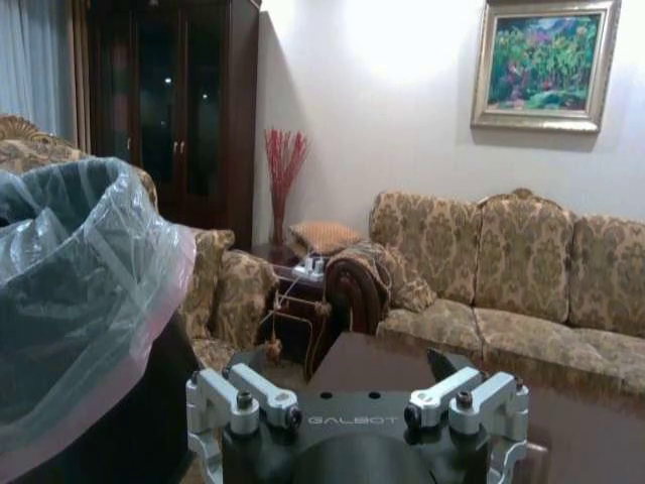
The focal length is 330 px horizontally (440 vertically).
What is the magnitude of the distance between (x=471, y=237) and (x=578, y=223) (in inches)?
25.19

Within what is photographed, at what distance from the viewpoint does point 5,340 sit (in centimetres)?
26.0

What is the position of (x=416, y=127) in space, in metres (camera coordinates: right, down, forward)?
(0.724, -0.722, 2.580)

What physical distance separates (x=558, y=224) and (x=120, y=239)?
2450mm

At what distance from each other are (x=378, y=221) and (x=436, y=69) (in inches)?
39.31

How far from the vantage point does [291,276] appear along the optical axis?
2126 millimetres

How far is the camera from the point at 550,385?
3.792ft

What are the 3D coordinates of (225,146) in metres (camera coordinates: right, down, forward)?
(-0.816, -0.629, 2.669)

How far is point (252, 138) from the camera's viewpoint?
2.987 m

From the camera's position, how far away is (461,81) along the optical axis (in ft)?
8.027

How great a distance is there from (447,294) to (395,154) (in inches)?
37.32

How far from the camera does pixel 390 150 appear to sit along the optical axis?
8.723ft

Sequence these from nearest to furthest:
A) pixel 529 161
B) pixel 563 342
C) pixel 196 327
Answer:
pixel 196 327, pixel 563 342, pixel 529 161

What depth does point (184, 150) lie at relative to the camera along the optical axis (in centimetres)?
278.8

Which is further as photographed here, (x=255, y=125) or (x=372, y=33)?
(x=255, y=125)

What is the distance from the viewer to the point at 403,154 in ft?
8.625

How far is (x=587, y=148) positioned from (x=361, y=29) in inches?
69.58

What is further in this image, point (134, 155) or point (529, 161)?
point (134, 155)

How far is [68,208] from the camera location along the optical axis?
1.349ft

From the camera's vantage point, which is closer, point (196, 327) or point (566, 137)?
point (196, 327)

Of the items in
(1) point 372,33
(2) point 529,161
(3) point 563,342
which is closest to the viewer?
(3) point 563,342

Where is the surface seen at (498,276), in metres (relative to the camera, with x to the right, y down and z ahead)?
(1.146, 0.135, 2.153)

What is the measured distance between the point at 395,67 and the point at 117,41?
250.6 centimetres
